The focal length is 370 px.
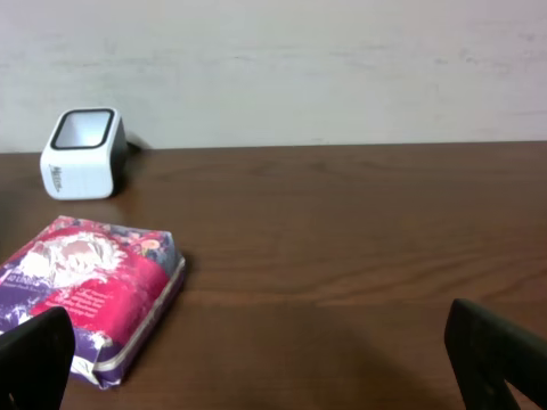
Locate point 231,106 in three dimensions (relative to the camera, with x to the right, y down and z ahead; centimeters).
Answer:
(-6.6, -15.4, 57.5)

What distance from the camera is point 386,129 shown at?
1.999 ft

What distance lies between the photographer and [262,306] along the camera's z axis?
1.040 feet

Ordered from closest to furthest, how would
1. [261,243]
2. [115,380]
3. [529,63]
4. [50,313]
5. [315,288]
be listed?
[50,313]
[115,380]
[315,288]
[261,243]
[529,63]

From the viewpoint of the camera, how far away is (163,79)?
0.55 meters

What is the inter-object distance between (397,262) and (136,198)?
1.058 feet

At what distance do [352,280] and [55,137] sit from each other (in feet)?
1.33

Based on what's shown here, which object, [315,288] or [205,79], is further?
[205,79]

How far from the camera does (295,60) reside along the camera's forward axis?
545 millimetres

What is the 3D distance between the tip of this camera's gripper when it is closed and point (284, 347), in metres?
0.20

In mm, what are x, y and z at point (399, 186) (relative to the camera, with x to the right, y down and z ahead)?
(166, -25, 500)

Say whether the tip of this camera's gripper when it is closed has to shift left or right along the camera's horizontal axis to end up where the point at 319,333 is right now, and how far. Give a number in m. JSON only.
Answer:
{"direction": "right", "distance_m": 0.042}

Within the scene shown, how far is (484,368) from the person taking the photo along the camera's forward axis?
0.275 feet

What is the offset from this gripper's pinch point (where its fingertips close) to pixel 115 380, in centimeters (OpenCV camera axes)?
(-10.1, 8.4, 14.7)

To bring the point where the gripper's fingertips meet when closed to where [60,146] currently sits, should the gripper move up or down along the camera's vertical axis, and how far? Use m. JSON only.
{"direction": "up", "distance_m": 0.109}

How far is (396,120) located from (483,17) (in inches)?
6.95

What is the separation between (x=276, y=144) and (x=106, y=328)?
1.434 feet

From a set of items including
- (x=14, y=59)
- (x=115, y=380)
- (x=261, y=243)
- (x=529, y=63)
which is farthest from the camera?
(x=529, y=63)

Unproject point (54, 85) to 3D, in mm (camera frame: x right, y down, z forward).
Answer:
(-336, -182, 543)

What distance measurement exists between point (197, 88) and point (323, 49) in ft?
0.64

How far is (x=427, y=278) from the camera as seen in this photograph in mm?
349

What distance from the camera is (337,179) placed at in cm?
51.6

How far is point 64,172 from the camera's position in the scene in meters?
0.44

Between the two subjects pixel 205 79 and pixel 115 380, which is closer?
pixel 115 380

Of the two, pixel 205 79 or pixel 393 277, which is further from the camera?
pixel 205 79

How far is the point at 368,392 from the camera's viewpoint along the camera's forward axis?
0.831ft
